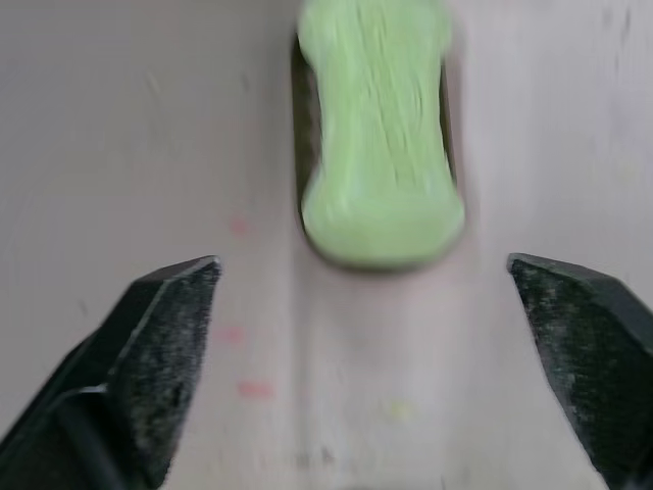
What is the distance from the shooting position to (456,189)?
5.63 inches

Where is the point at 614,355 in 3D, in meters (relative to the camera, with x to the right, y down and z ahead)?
(0.048, 0.019, 0.065)

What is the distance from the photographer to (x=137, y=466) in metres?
0.062

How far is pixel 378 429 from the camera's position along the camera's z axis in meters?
0.133

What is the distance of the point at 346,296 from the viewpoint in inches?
5.37

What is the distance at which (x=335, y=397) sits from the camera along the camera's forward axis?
13.2 cm

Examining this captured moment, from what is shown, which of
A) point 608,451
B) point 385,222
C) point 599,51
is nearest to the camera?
point 608,451

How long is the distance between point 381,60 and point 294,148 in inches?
1.60

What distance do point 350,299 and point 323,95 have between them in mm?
69

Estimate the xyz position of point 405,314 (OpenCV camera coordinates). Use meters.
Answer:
(0.027, 0.024, 0.138)

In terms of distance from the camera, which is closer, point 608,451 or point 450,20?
point 608,451

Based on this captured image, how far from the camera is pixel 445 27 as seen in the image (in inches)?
5.48

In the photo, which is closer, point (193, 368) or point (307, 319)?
point (193, 368)

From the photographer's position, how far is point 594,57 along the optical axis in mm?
157

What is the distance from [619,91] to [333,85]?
0.389 feet

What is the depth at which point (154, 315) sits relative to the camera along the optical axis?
0.222 feet

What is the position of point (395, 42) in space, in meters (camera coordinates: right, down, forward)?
(0.023, -0.067, 0.133)

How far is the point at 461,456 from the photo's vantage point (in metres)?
0.133

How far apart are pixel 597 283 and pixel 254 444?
0.352 feet

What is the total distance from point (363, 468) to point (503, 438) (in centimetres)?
4.8

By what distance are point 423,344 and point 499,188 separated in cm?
6.3

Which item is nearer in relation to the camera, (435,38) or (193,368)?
(193,368)

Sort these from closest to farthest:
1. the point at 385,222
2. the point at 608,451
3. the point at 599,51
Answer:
the point at 608,451, the point at 385,222, the point at 599,51
